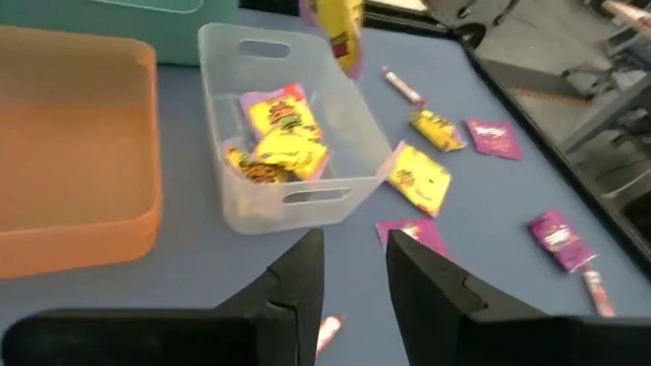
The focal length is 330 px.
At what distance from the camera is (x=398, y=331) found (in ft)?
0.890

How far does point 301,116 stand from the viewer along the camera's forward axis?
14.68 inches

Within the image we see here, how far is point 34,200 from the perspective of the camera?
0.798ft

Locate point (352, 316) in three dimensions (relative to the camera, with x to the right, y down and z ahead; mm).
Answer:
(20, 107, 267)

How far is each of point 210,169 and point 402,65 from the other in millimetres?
381

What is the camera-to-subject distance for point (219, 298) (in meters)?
0.244

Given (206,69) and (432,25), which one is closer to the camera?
(206,69)

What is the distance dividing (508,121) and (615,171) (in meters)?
2.465

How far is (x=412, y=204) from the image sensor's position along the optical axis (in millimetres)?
365

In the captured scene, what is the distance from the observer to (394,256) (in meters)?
0.096

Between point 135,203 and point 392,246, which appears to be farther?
point 135,203

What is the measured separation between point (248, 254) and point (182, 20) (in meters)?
0.239

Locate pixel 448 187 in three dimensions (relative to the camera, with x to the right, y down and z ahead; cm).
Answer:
(14.7, 0.3, 40.1)

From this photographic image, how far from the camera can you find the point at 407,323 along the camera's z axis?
86 millimetres

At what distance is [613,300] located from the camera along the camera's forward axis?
375 millimetres

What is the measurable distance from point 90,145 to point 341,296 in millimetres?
251

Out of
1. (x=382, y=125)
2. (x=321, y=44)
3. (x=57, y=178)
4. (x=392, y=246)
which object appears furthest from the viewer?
(x=382, y=125)

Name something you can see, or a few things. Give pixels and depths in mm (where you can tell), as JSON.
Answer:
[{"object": "clear bin", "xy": [226, 142]}, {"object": "stick", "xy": [329, 327], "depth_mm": 245}]
